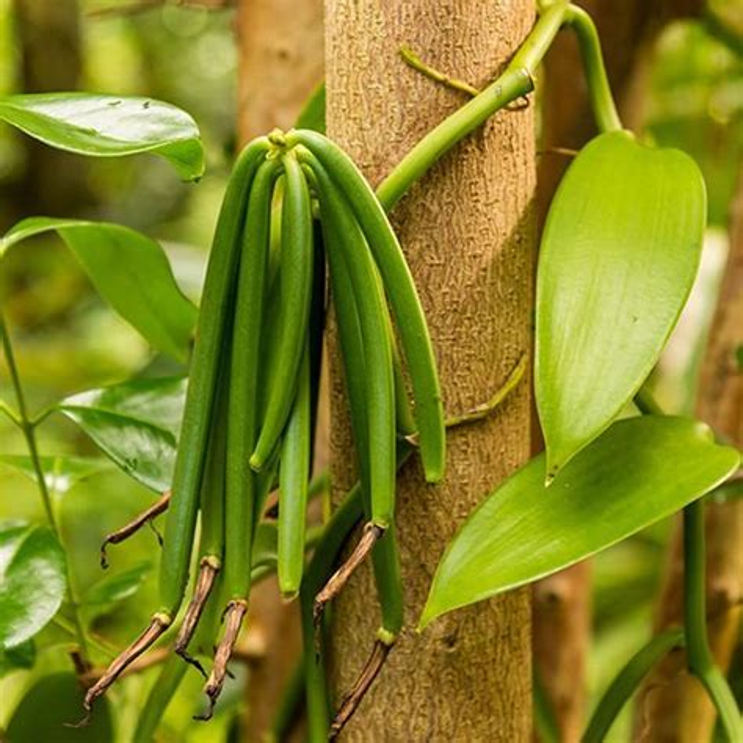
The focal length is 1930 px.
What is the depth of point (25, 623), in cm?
75.8
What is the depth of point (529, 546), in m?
0.706
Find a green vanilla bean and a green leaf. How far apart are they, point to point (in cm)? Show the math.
Green vanilla bean: at (364, 400), depth ≈ 69.8 cm
Green leaf: at (610, 282), depth ≈ 71.3 cm
Gap in the image plane ≈ 10.1 cm
Depth gap = 71.3 - 69.8 = 1.5 cm
Total distance = √(gap in the image plane² + depth gap²) = √(10.1² + 1.5²) = 10.2 cm
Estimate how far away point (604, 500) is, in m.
0.716
